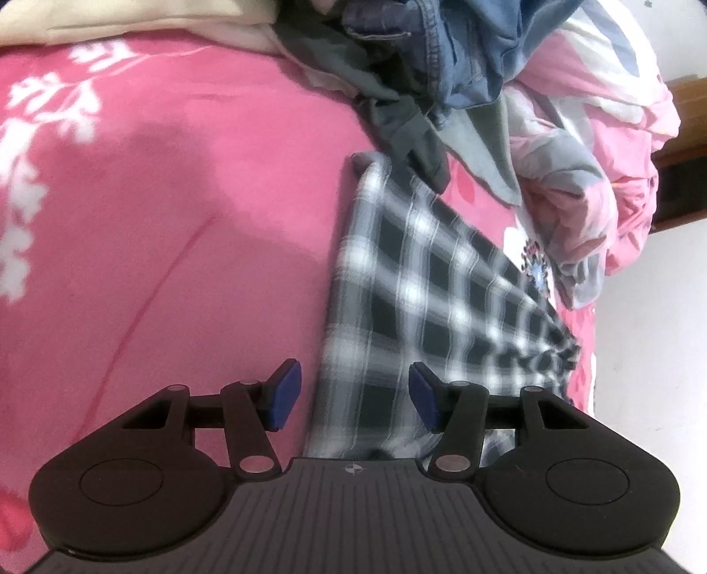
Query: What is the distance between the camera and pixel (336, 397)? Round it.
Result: around 7 inches
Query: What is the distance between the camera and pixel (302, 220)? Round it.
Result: around 8 inches
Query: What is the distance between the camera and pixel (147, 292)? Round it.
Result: around 5 inches
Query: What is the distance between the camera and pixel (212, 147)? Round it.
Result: around 6 inches
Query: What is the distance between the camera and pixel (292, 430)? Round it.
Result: around 6 inches
